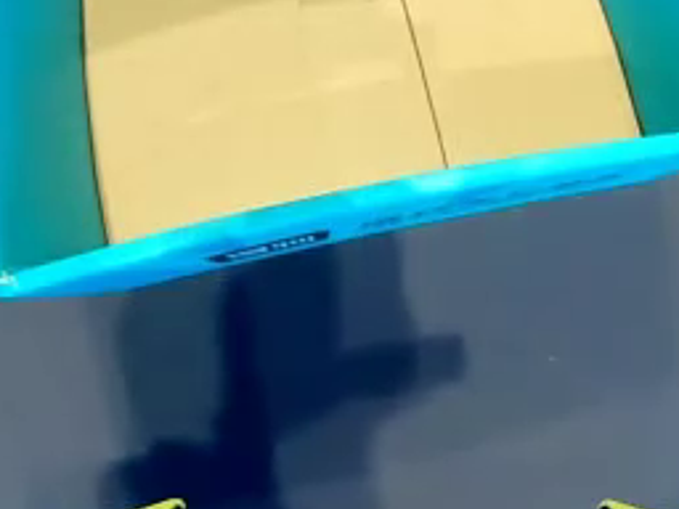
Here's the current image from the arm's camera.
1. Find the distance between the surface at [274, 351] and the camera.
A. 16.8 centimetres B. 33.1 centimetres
B
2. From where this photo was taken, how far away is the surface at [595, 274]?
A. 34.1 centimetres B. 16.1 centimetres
A
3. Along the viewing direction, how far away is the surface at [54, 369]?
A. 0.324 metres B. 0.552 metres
A
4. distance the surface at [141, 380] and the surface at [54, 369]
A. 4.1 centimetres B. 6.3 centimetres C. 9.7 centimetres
B
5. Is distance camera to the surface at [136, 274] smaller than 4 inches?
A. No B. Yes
A
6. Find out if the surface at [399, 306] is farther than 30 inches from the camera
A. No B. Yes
A
